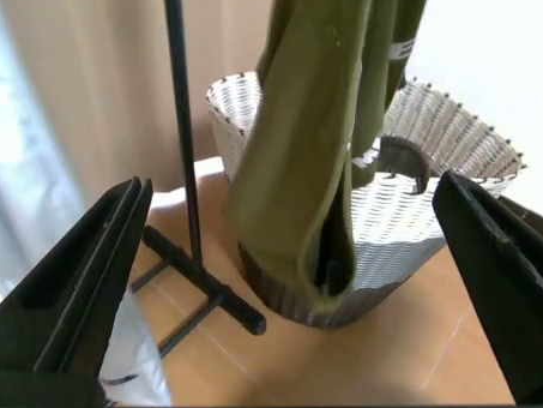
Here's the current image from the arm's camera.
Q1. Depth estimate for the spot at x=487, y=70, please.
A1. 39.2 inches

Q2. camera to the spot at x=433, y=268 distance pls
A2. 40.2 inches

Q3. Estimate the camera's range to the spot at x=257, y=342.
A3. 32.8 inches

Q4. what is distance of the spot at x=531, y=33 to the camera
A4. 35.3 inches

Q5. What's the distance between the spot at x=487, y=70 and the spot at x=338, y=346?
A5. 30.5 inches

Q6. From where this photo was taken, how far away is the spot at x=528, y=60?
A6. 36.5 inches

